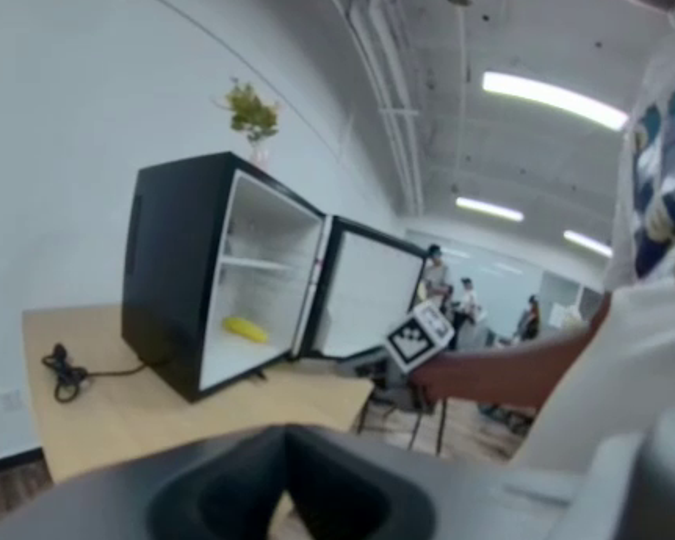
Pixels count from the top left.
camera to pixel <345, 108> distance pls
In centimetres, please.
236 centimetres.
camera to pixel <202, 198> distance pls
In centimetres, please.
35 centimetres.
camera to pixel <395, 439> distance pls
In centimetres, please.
148 centimetres.
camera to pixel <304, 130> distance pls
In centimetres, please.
177 centimetres.
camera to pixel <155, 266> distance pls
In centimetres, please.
39 centimetres.
